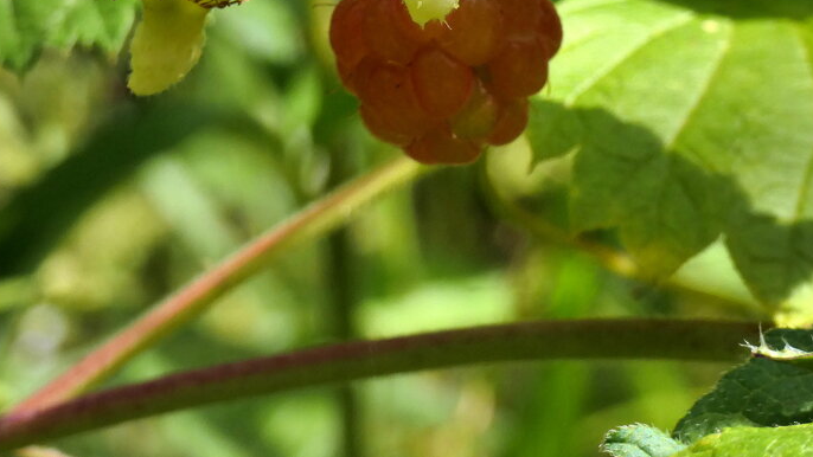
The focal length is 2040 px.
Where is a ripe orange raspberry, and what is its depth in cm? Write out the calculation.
Location: (445, 60)
Opposite edges: (338, 65), (556, 50)
Size in pixels = √((556 − 338)² + (65 − 50)²) = 219 px
Actual size ≈ 1.5 cm
Depth = focal length × actual size / size in pixels = 2040 × 1.5 / 219 = 14.0 cm
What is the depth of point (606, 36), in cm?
17.3
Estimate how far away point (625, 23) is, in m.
0.176
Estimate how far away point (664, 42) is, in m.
0.174
